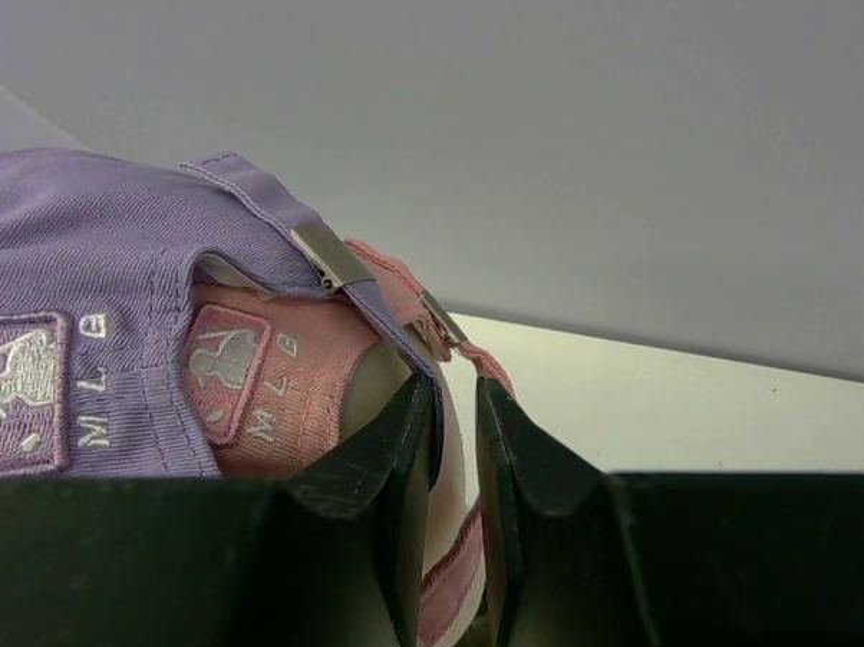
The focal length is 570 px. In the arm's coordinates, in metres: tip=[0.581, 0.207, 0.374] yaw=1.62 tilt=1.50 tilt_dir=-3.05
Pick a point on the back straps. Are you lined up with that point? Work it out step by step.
Back straps: pixel (330, 258)
Where the gripper would land if it went straight down: (445, 379)
Offset right in the image ~ -0.010 m
Offset up in the image ~ 0.017 m
Image right, in the arm's axes = (cos(yaw), sin(yaw)) = (cos(1.62), sin(1.62)) = (-0.049, 0.999)
Image up, in the arm's axes = (-sin(yaw), cos(yaw)) = (-0.999, -0.049)
Move = offset right * image right + offset up * image up = -0.010 * (-0.049, 0.999) + 0.017 * (-0.999, -0.049) = (-0.016, -0.011) m
Target = tip + move = (0.581, 0.207) + (-0.016, -0.011) = (0.565, 0.196) m
Distance to move = sqrt((-0.016)**2 + (-0.011)**2) = 0.019 m
Lined up (within 0.02 m)? 0.019 < 0.02, so yes
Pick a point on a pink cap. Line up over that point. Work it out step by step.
Pink cap: pixel (287, 380)
Where the gripper would land if it went straight down: (445, 379)
Offset right in the image ~ -0.018 m
Offset up in the image ~ -0.014 m
Image right, in the arm's axes = (cos(yaw), sin(yaw)) = (cos(1.62), sin(1.62)) = (-0.049, 0.999)
Image up, in the arm's axes = (-sin(yaw), cos(yaw)) = (-0.999, -0.049)
Move = offset right * image right + offset up * image up = -0.018 * (-0.049, 0.999) + (-0.014) * (-0.999, -0.049) = (0.015, -0.017) m
Target = tip + move = (0.581, 0.207) + (0.015, -0.017) = (0.596, 0.190) m
Distance to move = sqrt(0.015**2 + (-0.017)**2) = 0.023 m
Lined up before moving (within 0.02 m)? 0.023 >= 0.02, so no
